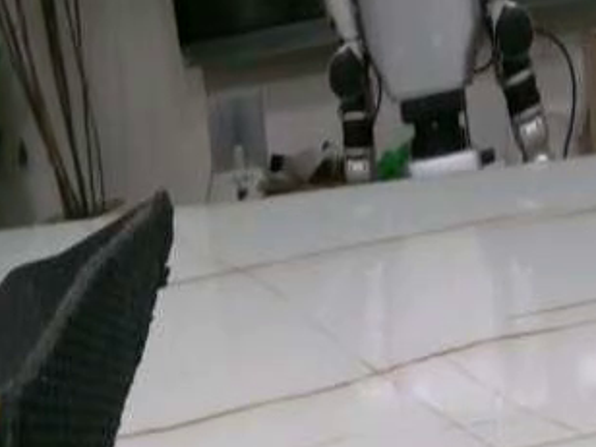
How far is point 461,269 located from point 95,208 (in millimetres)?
2338

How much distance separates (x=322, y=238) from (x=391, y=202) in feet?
0.435

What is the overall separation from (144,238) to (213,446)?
0.341 meters

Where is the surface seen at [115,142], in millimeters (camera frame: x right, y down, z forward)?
(-787, -270, 2852)

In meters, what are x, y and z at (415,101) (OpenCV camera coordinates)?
(0.192, -0.149, 0.994)

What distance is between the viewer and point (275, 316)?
23.29 inches

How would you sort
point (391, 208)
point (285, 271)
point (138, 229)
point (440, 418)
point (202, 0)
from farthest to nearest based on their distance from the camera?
point (202, 0) > point (391, 208) > point (285, 271) > point (440, 418) > point (138, 229)

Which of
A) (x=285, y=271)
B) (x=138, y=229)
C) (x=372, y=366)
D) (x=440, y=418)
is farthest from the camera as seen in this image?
(x=285, y=271)

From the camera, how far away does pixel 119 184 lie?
2892 millimetres

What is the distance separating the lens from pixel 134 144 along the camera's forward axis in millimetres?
2824

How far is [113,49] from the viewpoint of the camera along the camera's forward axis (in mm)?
2762

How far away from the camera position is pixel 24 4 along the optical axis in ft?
8.621

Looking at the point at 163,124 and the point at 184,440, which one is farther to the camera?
the point at 163,124

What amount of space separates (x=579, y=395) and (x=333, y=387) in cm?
17.1

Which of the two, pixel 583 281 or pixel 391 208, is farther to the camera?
pixel 391 208

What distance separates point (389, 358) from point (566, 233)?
10.07 inches

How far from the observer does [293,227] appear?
0.827 metres

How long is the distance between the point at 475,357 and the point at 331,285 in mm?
205

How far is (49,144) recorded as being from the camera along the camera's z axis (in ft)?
8.386

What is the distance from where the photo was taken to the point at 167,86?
2717 millimetres

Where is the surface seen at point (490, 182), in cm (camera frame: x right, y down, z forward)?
(26.2, -4.2, 81.9)

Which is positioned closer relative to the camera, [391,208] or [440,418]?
[440,418]

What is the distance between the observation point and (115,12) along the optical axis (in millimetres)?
2722
